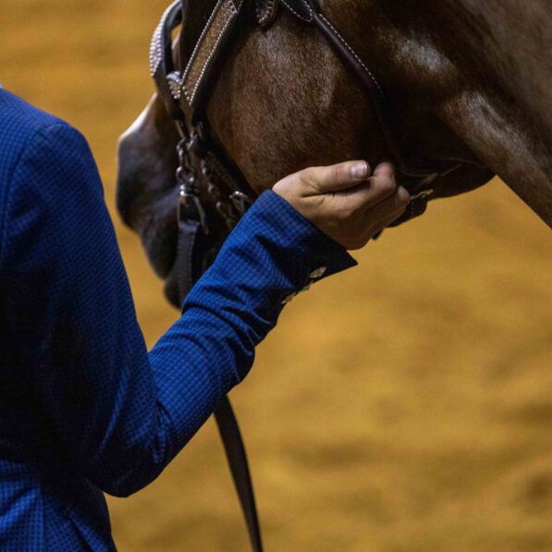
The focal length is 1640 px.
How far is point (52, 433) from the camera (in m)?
1.391
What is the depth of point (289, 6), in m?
1.521
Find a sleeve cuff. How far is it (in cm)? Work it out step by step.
Position in the image: (295, 243)
Opposite edges: (253, 205), (332, 275)
Apparent size = sqrt((332 - 253)^2 + (275 - 205)^2) = 106 px
Physical size: about 9.5 cm
Depth = focal length * physical size / apparent size = 1640 * 9.5 / 106 = 147.0 cm
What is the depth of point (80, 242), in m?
1.311
